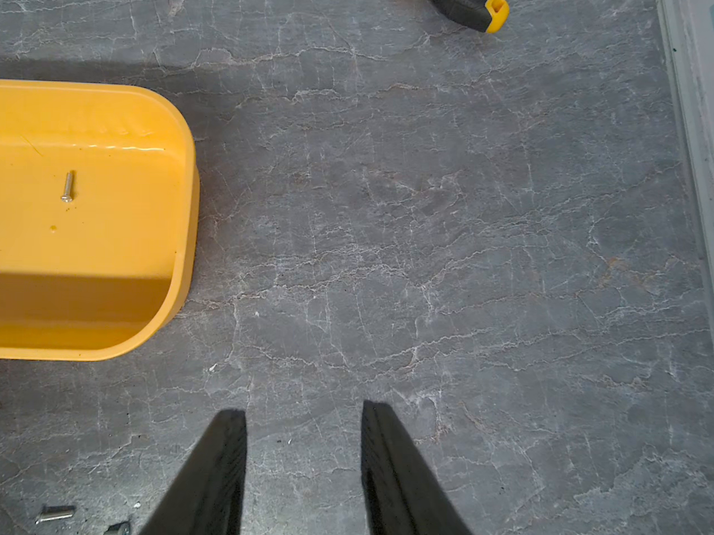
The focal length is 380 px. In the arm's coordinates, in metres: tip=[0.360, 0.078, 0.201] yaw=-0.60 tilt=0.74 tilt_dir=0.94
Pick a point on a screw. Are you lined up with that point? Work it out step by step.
Screw: at (118, 532)
Spot straight below the gripper: (300, 373)
Error right in the picture ~ -0.120 m
Error up in the picture ~ -0.094 m
Picture right, in the arm's axes = (cos(yaw), sin(yaw)) = (cos(-0.60), sin(-0.60)) = (0.825, -0.565)
Picture up, in the arm's axes = (-sin(yaw), cos(yaw)) = (0.565, 0.825)
Move = error right * picture right + error up * picture up = -0.120 * (0.825, -0.565) + (-0.094) * (0.565, 0.825) = (-0.152, -0.010) m
Goal = tip + move = (0.360, 0.078) + (-0.152, -0.010) = (0.208, 0.068) m
Distance to move = sqrt((-0.152)**2 + (-0.010)**2) = 0.152 m
Lined up (within 0.02 m)? 0.152 >= 0.02, so no
